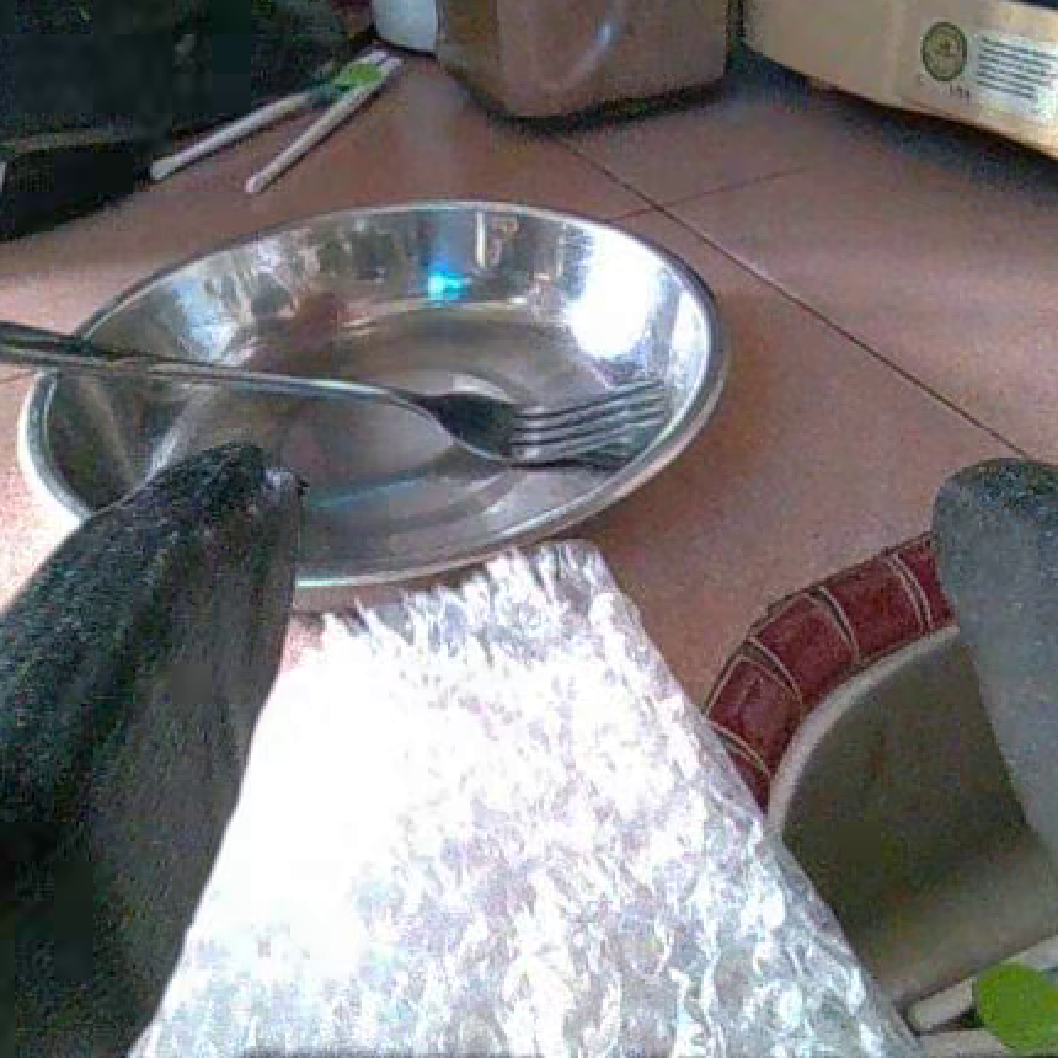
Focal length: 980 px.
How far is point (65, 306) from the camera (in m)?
0.330
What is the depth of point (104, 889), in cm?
6.0
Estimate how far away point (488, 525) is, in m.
0.226
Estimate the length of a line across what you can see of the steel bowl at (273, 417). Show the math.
Physical size ≈ 15.5 cm
Opposite edges: (28, 470), (718, 322)
Size in pixels = √((718 - 28)² + (470 - 322)²) = 706 px
